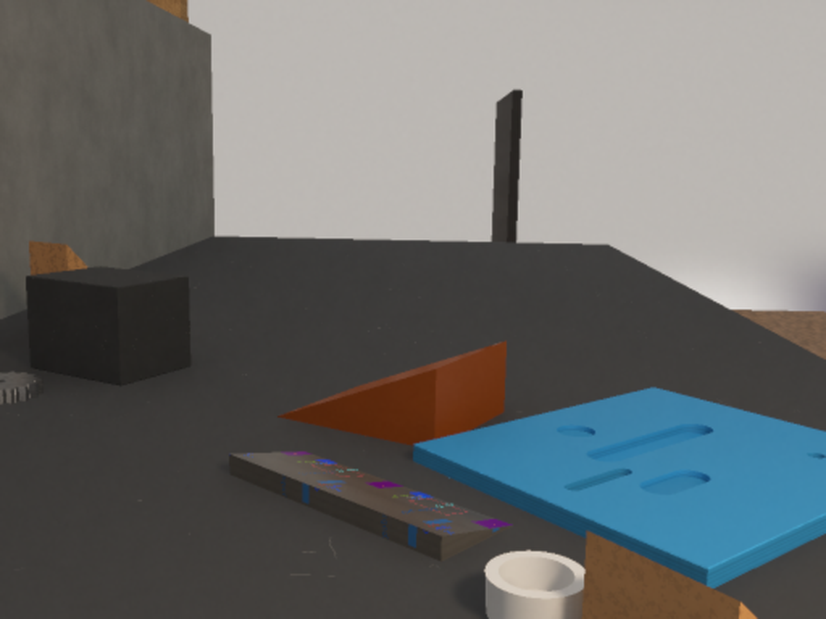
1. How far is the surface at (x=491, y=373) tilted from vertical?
0 deg
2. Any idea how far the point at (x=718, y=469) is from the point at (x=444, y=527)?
16.0 cm
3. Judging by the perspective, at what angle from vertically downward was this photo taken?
80 deg
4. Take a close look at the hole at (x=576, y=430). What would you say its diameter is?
2.2 cm
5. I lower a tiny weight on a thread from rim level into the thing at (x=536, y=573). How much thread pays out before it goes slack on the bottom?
1.3 cm
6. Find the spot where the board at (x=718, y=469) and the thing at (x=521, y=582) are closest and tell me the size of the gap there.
4.7 cm
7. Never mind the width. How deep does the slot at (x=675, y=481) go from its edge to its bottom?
0.4 cm
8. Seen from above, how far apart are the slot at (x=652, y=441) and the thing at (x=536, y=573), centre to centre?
19.4 cm
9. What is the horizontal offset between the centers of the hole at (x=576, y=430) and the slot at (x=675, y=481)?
8.6 cm
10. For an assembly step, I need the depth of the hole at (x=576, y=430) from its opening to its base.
0.3 cm
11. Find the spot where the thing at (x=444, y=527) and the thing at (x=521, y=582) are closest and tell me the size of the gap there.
3.4 cm
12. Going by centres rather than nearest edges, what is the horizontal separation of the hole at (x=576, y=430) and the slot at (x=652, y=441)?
4.3 cm
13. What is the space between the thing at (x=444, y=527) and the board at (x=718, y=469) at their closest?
1.6 cm
